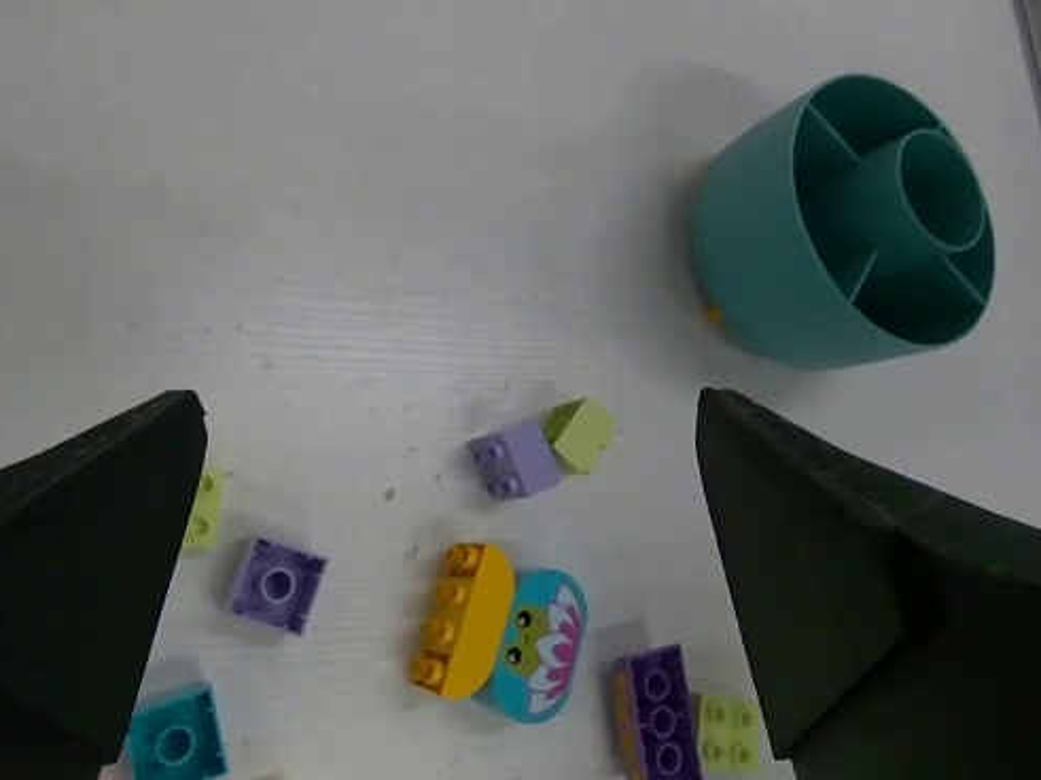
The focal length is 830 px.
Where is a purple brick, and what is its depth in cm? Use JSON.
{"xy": [274, 586], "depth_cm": 32.8}
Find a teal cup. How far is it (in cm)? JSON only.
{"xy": [840, 221], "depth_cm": 41.9}
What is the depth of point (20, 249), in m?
0.330
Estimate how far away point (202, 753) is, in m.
0.298
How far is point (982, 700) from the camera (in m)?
0.066
